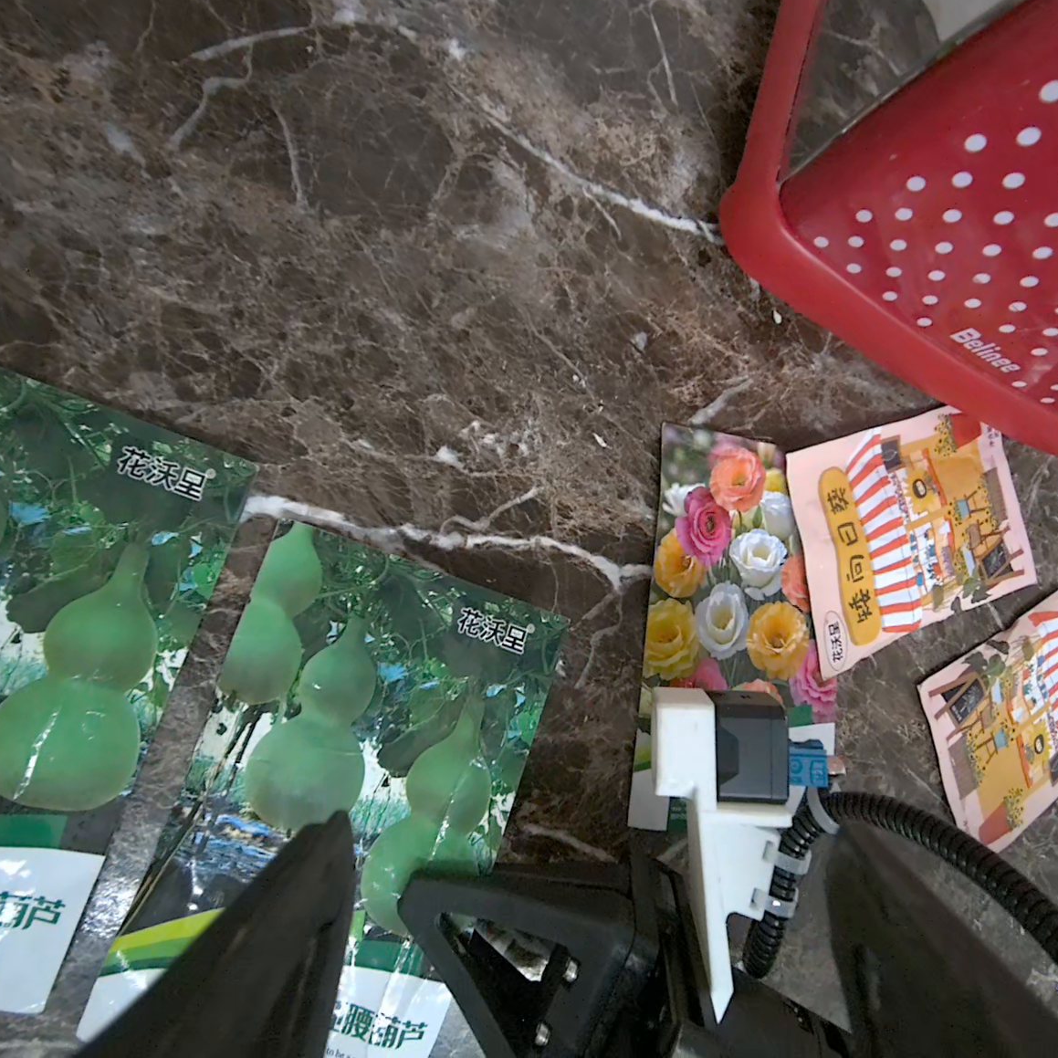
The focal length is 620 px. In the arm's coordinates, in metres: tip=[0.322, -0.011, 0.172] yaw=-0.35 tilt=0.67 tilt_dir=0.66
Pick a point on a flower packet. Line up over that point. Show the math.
Flower packet: at (1024, 709)
Spot straight below the gripper: (428, 681)
Gap right in the picture ≈ 0.356 m
Gap up in the picture ≈ -0.042 m
Picture right, in the arm's axes = (cos(yaw), sin(yaw)) = (cos(-0.35), sin(-0.35)) = (0.939, -0.343)
Picture up, in the arm's axes = (-sin(yaw), cos(yaw)) = (0.343, 0.939)
Move = gap right · picture right + gap up · picture up = 0.356 · (0.939, -0.343) + (-0.042) · (0.343, 0.939) = (0.320, -0.162) m
New position = tip + move = (0.322, -0.011) + (0.320, -0.162) = (0.642, -0.173) m
Length of the move = √(0.320² + (-0.162)²) = 0.359 m
Lined up before moving (within 0.02 m)? 0.359 ≥ 0.02, so no
